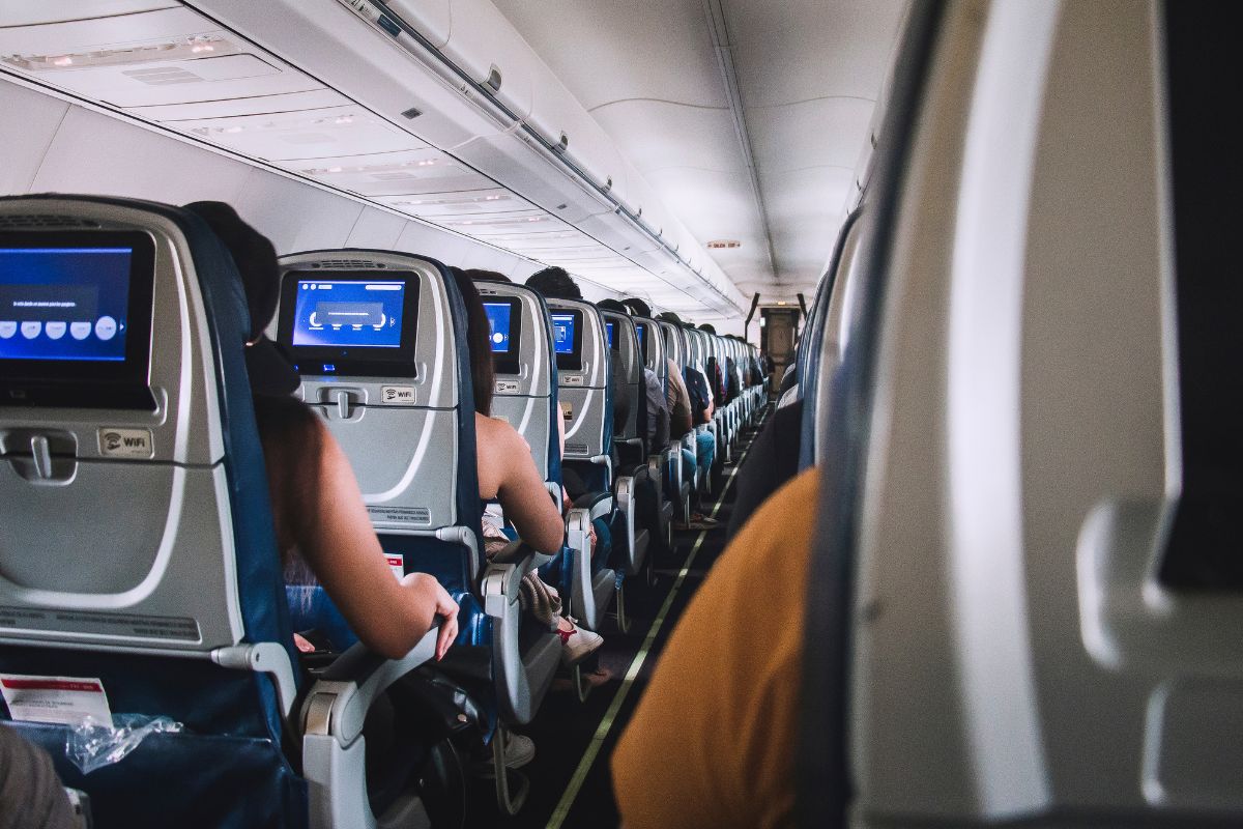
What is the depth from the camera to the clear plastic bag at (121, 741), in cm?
149.2
